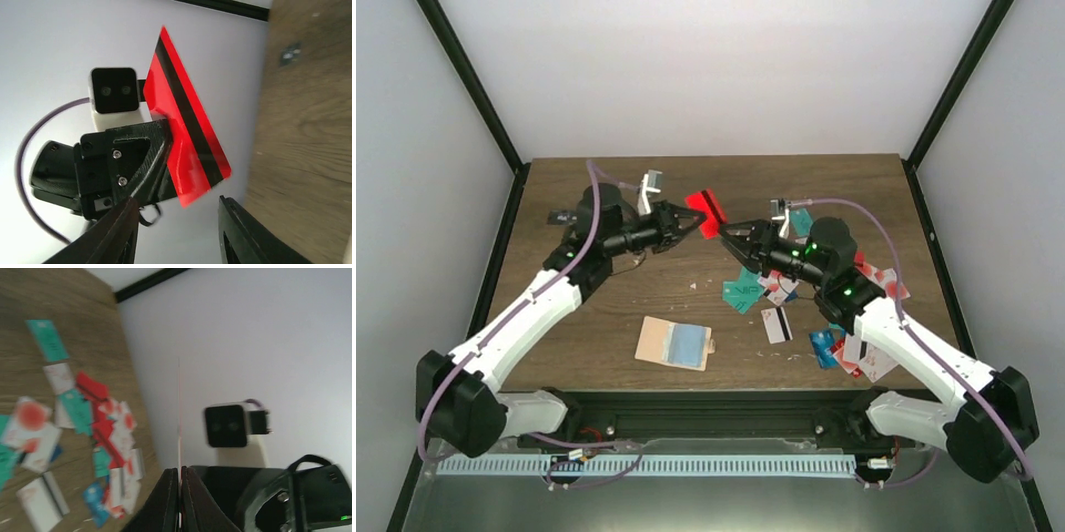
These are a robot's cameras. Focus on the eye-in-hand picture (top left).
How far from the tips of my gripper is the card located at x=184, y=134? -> 0.038 m
